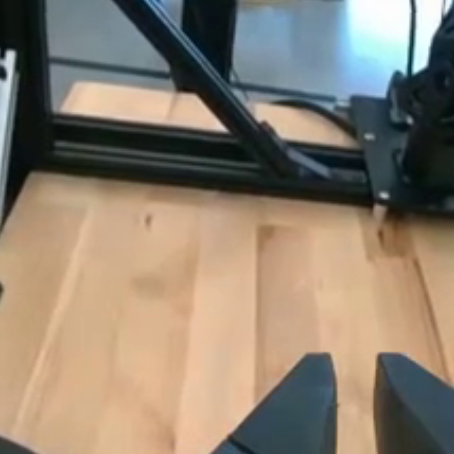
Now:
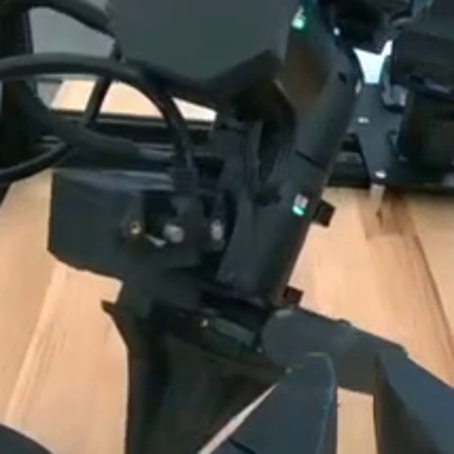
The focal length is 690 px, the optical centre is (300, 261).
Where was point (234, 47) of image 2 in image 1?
moved
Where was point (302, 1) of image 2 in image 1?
moved
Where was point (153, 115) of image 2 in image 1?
[162, 124]
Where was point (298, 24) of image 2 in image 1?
moved
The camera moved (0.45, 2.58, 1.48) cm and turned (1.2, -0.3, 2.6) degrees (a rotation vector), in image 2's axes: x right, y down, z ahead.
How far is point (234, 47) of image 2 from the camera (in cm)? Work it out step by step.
Same point in image 1: it moved, so can't triangulate
Estimated depth ≈ 21.4 cm
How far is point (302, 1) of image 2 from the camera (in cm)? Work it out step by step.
Same point in image 1: it moved, so can't triangulate
Estimated depth ≈ 21.9 cm
